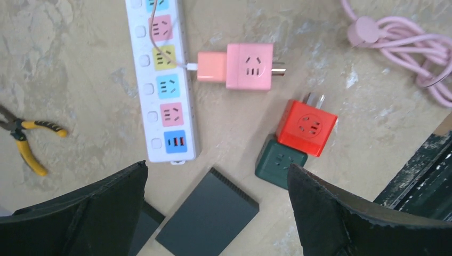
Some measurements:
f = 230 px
**Swiping the white power strip toward the gripper: left or right, from the camera's view?**
right

**If the pink cube socket is dragged toward the white power strip, which side of the pink cube socket leads, left or right?**
left

**If objects in the photo were listed from top to bottom, which of the white power strip or the red cube near (x=307, y=127) would come later?**
the red cube

**Looking through the camera, which side of the salmon plug does the green cube near (x=280, y=162) sit on, left or right?**
right

**If this photo were rotated 90 degrees counterclockwise, would the salmon plug end up above or below the red cube near (x=307, y=127)?**
below

**If your eyes travel up the frame, which of the red cube near (x=307, y=127) or the pink cube socket is the final one they meet?**
the pink cube socket

